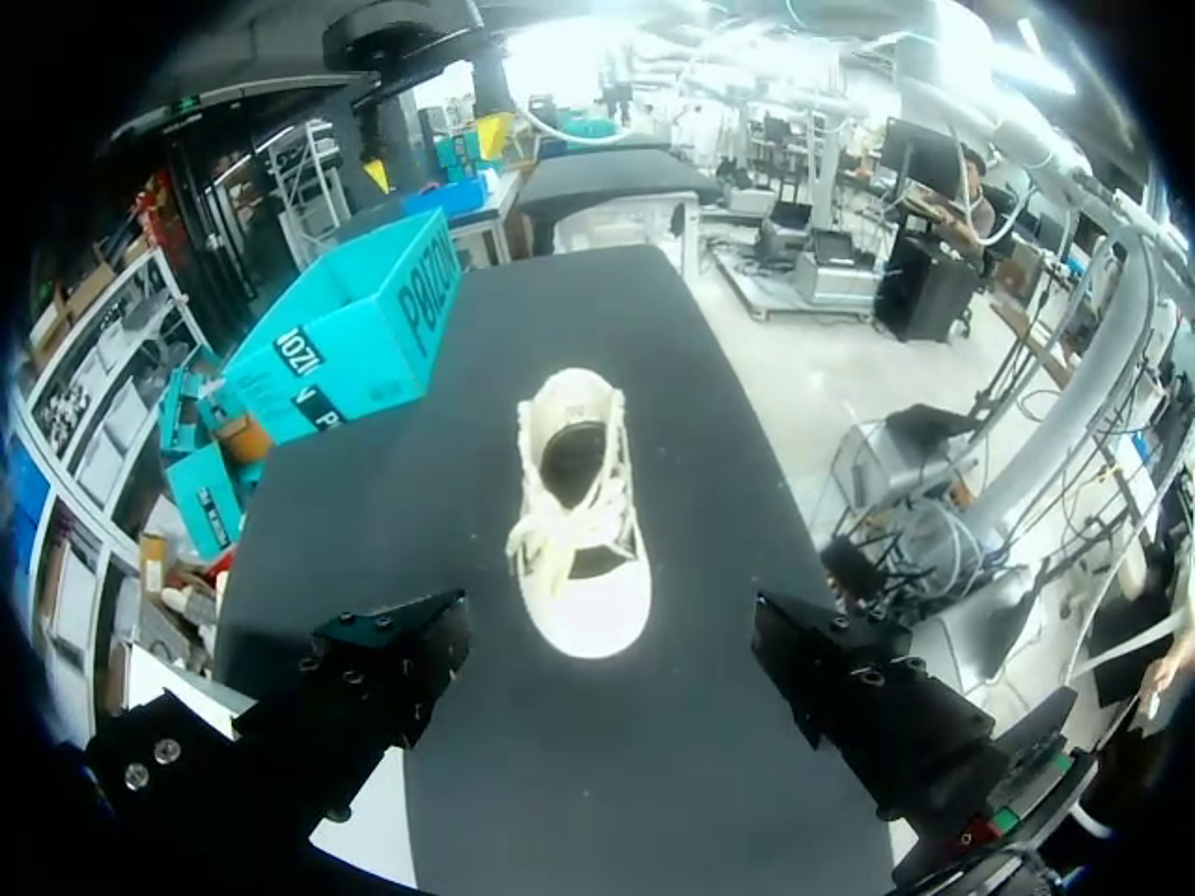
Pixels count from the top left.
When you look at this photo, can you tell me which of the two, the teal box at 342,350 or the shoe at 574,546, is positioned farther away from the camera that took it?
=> the teal box
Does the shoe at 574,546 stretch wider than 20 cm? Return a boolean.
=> false
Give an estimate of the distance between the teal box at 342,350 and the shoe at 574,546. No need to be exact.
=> 36 cm
